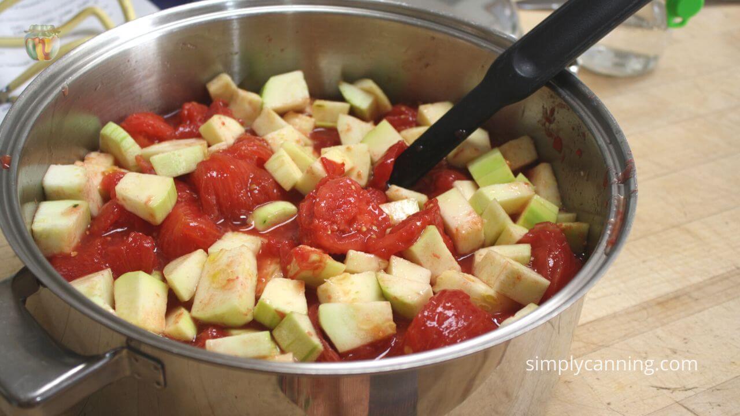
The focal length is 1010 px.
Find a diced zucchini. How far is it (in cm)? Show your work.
Pixel: (473, 291)
Edges: (438, 276), (513, 307)
Size in the image = √((513 − 438)² + (307 − 276)²) = 81 px
Real size ≈ 3.5 cm
Distance = focal length × real size / size in the image = 1010 × 3.5 / 81 = 43.6 cm
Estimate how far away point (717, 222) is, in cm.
54.2
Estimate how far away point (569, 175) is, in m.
0.498
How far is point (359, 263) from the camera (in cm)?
45.0
